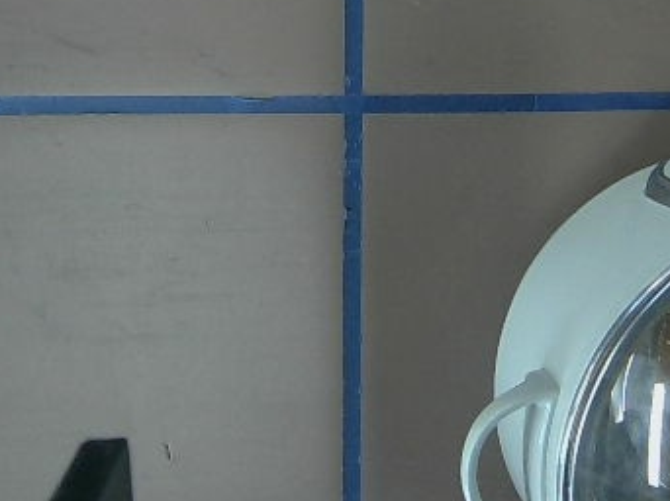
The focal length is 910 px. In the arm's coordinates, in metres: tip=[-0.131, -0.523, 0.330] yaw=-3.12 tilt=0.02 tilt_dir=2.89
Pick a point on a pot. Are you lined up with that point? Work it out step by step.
Pot: pixel (561, 302)
Where the gripper would land: (345, 170)
Offset right in the picture ≈ 0.095 m
Offset up in the picture ≈ -0.050 m
Picture right, in the arm's axes = (cos(yaw), sin(yaw)) = (cos(-3.12), sin(-3.12)) = (-1.000, -0.022)
Picture up, in the arm's axes = (-sin(yaw), cos(yaw)) = (0.022, -1.000)
Move = offset right × picture right + offset up × picture up = 0.095 × (-1.000, -0.022) + (-0.050) × (0.022, -1.000) = (-0.096, 0.048) m
New position = tip + move = (-0.131, -0.523) + (-0.096, 0.048) = (-0.227, -0.475) m
Length of the move = √((-0.096)² + 0.048²) = 0.107 m
Lined up (within 0.02 m)? 0.107 ≥ 0.02, so no
